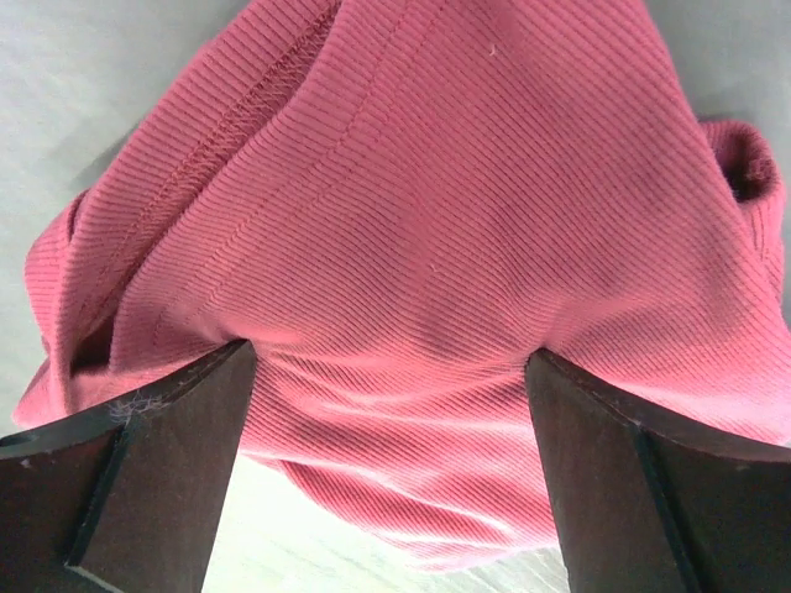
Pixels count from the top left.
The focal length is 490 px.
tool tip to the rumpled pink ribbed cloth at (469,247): 4.8 cm.
